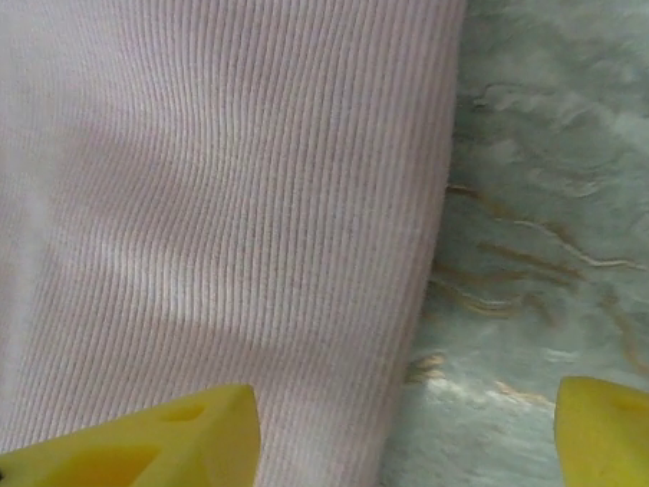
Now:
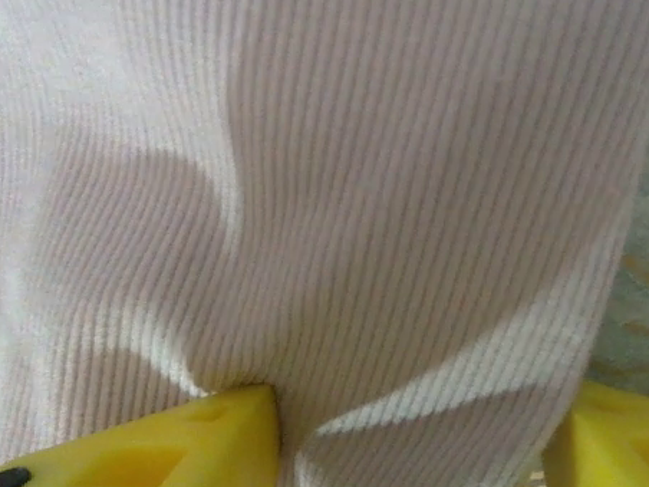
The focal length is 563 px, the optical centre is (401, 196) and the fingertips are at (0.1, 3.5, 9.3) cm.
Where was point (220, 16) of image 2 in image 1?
[182, 12]
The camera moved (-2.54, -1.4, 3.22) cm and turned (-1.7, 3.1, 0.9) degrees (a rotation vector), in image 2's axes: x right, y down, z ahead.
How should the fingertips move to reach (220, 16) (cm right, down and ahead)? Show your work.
Same point in image 1: (182, 12)
Lens distortion: small
Without the rotation = (182, 12) rotated by (1.7, -3.1, -0.9) degrees = (141, -7)
Shift in x = 141 - 220 = -79 px
Pixels from centre = 141 - 401 = -260 px
Depth = (focal length × move right - pixels from centre × move ahead) / shift = (563 × (-2.54) - (-260) × 3.22) / (-79) = (-1430.02 - (-837.2)) / (-79) = -592.82 / (-79) = 7.5 cm
Right of the camera = (x - centre x) × depth / focal length = (220 - 401) × 7.5 / 563 = -2.4 cm
Down from the camera = (y - centre y) × depth / focal length = (16 - 196) × 7.5 / 563 = -2.4 cm
Offset = (right, down, depth) - fingertips = (-2.4, -2.4, 7.5) - (0.1, 3.5, 9.3) = (-2.5, -5.9, -1.8) cm
Would closing now pinch that exact spot? no
